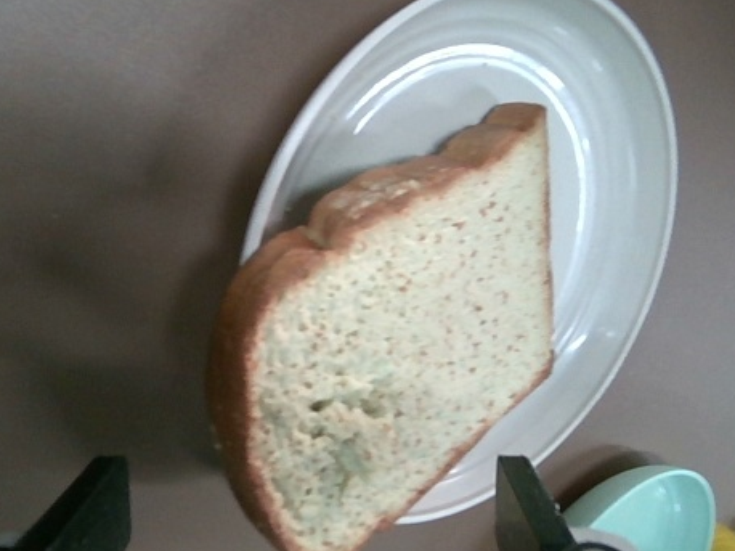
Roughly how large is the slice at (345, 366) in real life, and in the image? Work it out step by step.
Actual size ≈ 14.1 cm
Opposite edges: (230, 476), (547, 176)
Size in pixels = sqrt((547 - 230)^2 + (476 - 176)^2) = 436 px
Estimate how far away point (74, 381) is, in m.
0.18
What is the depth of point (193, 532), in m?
0.21
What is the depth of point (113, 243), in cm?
17.1
